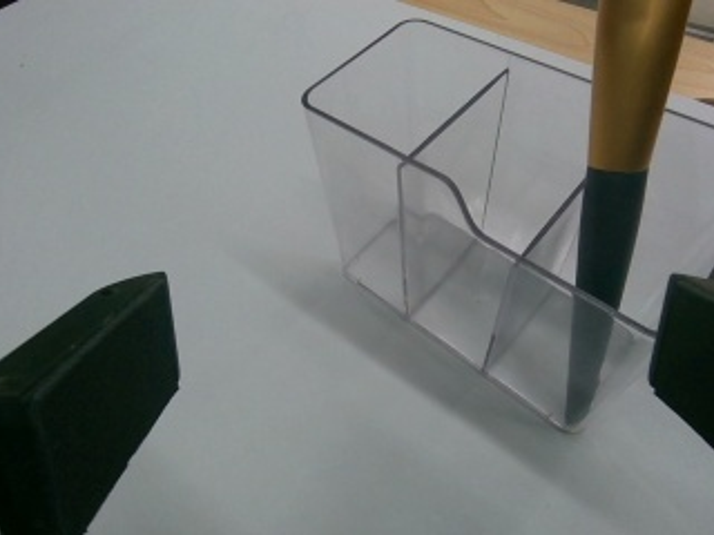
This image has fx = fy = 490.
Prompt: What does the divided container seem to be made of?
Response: Clear plastic

Prompt: As seen in the photo, which lies farther from the camera: the brush at pixel 619,168 or point 402,339? Tell me briefly.
Response: Point 402,339, by depth.

Prompt: Need the closer of point 393,335 and point 483,146 to the camera. Tell me briefly.
Response: Looks like point 483,146.

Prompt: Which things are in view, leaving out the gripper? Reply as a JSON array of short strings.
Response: ["clear divided container", "gold and dark stick-like object", "white surface", "light wood-look surface"]

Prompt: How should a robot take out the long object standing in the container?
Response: Grip it gently by its upper part and lift it straight up so the container doesn't tip.

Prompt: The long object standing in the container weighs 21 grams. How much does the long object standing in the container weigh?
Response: It weighs 21 grams.

